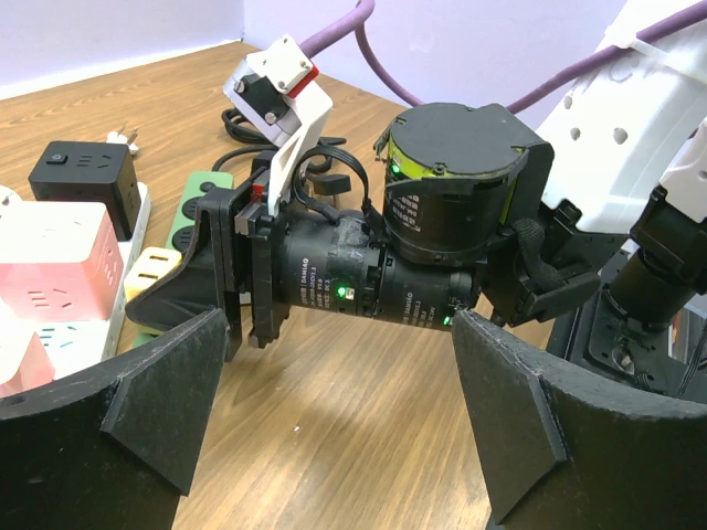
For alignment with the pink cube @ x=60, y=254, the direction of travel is left.
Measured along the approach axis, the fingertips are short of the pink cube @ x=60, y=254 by 9.3 centimetres.
